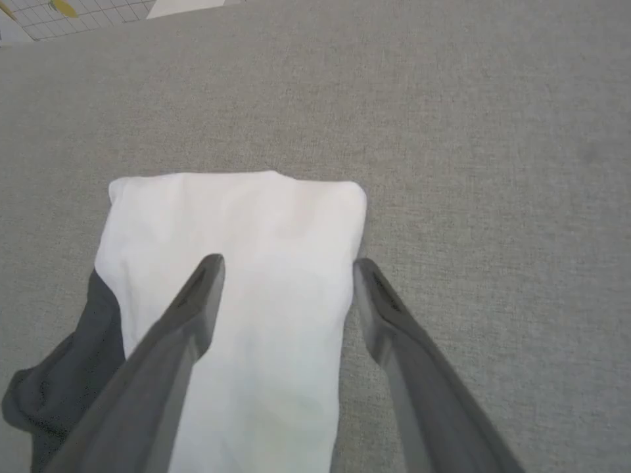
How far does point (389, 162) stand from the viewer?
214 millimetres

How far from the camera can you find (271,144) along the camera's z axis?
23.5 cm

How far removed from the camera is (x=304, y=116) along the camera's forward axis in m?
0.241

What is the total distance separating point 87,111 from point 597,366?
0.424 m

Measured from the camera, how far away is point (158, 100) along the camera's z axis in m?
0.279

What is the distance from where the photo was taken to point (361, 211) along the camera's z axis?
0.627 feet

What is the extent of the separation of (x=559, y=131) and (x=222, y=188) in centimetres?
21.0

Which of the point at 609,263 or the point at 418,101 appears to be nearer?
the point at 609,263

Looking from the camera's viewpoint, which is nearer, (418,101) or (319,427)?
(319,427)

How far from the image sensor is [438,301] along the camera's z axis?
0.179 metres

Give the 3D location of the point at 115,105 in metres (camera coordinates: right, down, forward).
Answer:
(-0.192, -0.127, 0.289)

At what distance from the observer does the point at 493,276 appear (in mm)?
180

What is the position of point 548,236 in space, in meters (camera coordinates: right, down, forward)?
(0.122, 0.000, 0.184)

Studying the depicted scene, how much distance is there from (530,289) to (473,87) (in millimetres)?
139

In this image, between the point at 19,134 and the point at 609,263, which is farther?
the point at 19,134

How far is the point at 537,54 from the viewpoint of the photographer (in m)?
0.237

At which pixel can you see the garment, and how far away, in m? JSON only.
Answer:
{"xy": [261, 262], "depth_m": 0.187}

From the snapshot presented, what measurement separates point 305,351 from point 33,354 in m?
0.206
